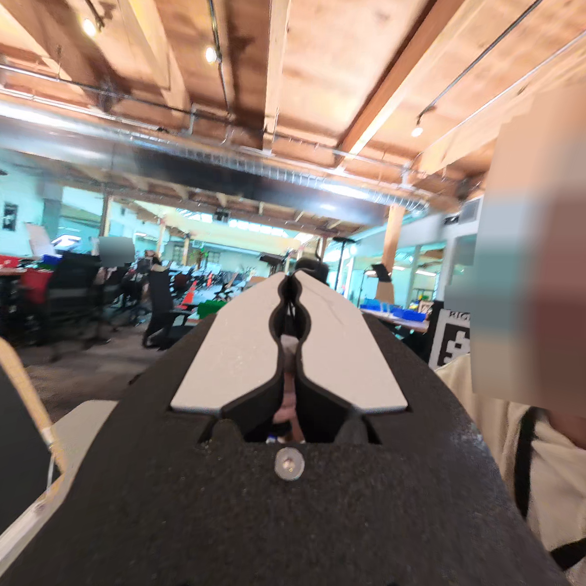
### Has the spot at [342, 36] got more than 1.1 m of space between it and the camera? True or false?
True

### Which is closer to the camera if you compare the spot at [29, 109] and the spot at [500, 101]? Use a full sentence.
Measured from the camera, the closer of the spot at [29, 109] and the spot at [500, 101] is the spot at [500, 101].

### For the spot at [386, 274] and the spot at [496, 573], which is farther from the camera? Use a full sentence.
As for the spot at [386, 274] and the spot at [496, 573], the farther away is the spot at [386, 274].

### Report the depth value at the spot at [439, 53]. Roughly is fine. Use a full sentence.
Judging by eye, the spot at [439, 53] is 2.0 m from the camera.

